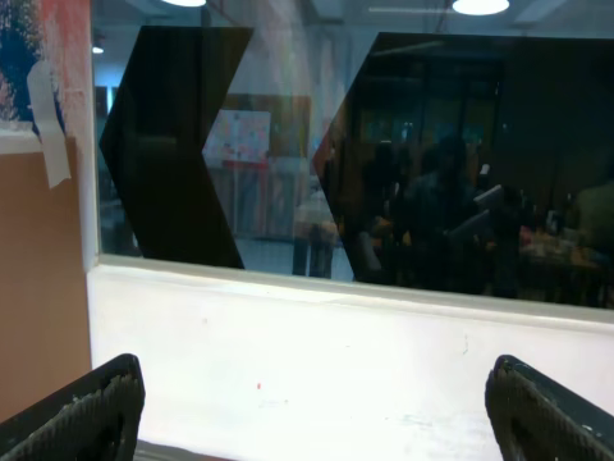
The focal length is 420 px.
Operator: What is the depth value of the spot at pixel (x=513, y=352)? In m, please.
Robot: 0.678 meters
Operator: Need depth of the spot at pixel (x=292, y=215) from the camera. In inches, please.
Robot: 28.7 inches
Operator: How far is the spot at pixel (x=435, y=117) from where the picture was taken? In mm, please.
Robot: 649 millimeters
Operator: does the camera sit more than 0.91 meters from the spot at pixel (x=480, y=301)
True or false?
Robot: false
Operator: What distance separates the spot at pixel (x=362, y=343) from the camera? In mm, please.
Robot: 722 millimeters
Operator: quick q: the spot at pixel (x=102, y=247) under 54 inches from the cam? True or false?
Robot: true
